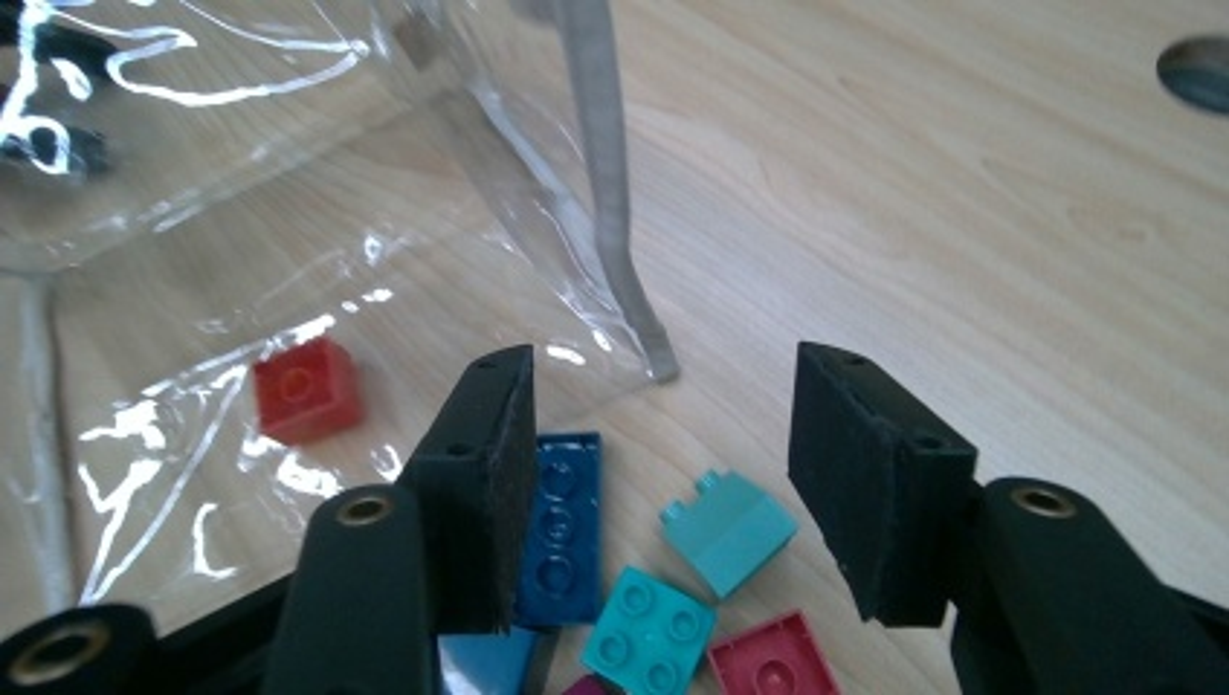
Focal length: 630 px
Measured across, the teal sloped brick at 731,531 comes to 3.2 cm.
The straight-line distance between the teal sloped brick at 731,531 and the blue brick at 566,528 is 5.6 cm.
